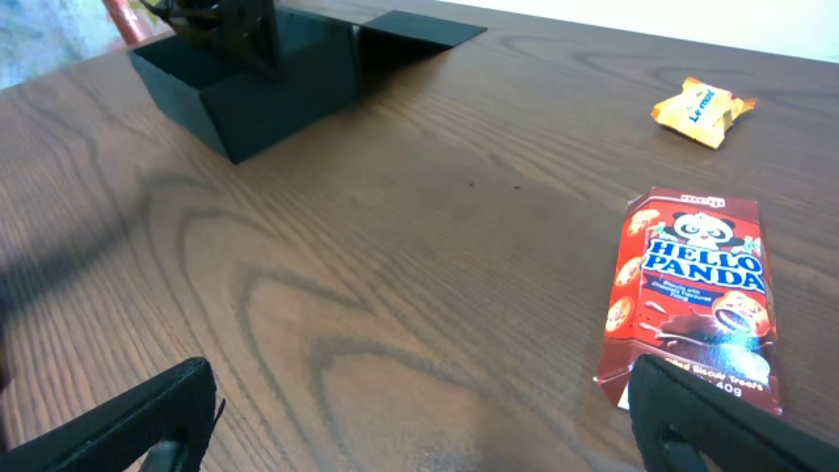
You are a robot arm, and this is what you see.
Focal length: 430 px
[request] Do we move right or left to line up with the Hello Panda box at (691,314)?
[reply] Right
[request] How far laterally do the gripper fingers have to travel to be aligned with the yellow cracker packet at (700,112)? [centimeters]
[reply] 24.6 centimeters to the right
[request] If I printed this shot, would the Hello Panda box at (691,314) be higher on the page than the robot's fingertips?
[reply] Yep
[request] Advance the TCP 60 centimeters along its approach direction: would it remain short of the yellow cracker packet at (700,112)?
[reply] Nope
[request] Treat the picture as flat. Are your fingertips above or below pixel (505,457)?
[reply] Above
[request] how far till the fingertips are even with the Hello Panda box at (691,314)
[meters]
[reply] Approx. 0.101 meters
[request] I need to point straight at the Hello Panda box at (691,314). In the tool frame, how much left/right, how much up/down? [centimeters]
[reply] 13.5 centimeters to the right, 5.0 centimeters down
